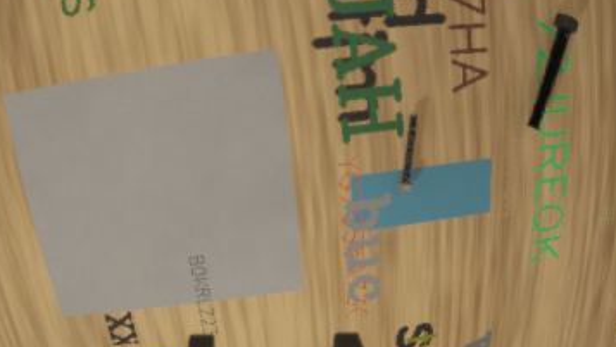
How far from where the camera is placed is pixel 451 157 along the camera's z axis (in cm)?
19.1

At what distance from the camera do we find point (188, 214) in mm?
183

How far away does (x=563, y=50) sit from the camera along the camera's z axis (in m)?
0.179

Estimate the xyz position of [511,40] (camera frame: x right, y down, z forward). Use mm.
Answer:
(74, -48, 182)

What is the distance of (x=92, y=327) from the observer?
0.191 metres

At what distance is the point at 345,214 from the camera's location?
192mm

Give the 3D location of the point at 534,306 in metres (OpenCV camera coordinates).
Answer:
(0.101, 0.056, 0.218)

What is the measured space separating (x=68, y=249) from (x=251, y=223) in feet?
0.225

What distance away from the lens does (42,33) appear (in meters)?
0.158

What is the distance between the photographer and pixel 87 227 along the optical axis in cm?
17.9

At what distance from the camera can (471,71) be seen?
183 mm
